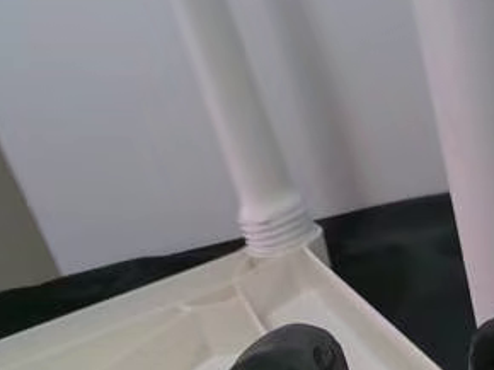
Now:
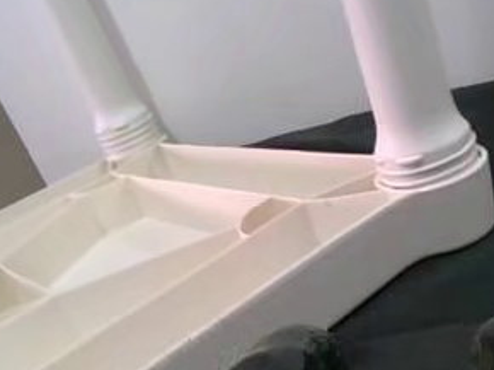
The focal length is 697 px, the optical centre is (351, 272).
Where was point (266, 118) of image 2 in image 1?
hidden
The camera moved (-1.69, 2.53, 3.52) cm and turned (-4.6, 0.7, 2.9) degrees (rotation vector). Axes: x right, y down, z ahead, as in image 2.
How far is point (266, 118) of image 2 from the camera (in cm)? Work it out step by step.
In image 1: hidden, so can't triangulate
Estimated depth ≈ 53.5 cm
